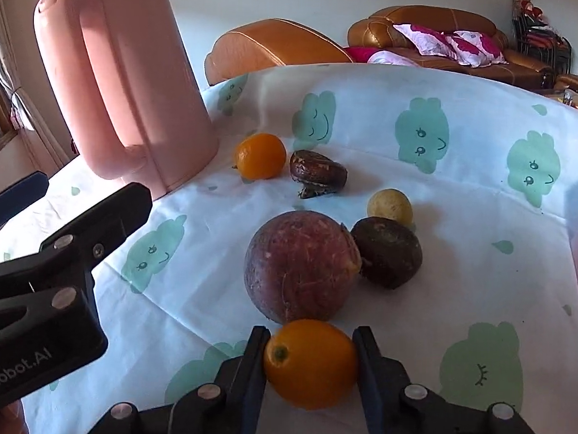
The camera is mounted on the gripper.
(1) If the robot turns its camera a little to the left, does the small yellow fruit at pixel 389,208 move toward the middle of the view?
Solution: no
(2) In pixel coordinates, is x of the big purple-red fruit at pixel 302,265 minus x of the small yellow fruit at pixel 389,208 positive or negative?
Solution: negative
(3) Which side of the frame, left or right, holds the dark round fruit at pixel 386,252?
Solution: right
(4) Would the dark round fruit at pixel 386,252 be cut away before the middle if you cropped the photo bit by bit from its right side?
Solution: yes
